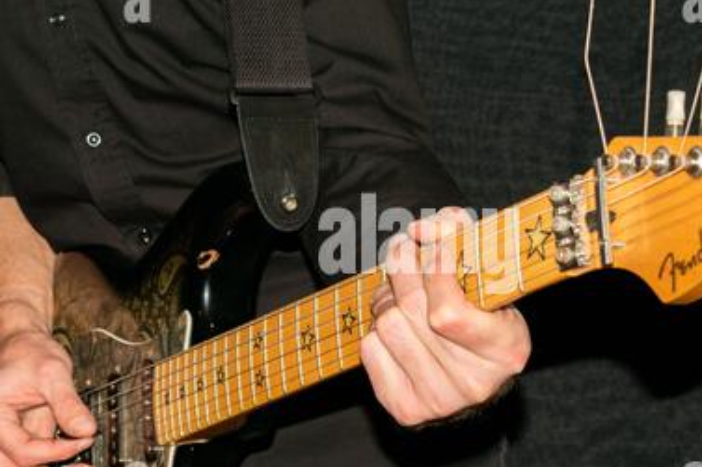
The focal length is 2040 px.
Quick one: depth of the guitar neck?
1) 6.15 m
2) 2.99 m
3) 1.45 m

3)

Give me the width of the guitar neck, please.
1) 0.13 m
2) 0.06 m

2)

